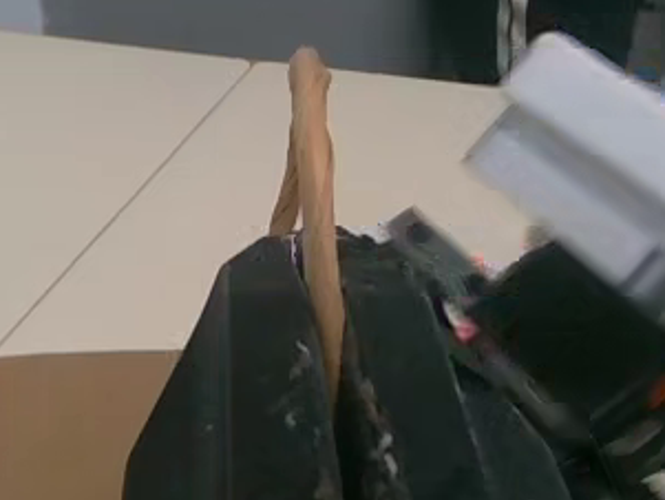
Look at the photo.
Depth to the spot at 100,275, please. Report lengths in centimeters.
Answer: 42 cm
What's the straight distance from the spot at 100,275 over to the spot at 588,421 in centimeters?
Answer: 31 cm
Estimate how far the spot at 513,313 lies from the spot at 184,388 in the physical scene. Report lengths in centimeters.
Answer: 11 cm
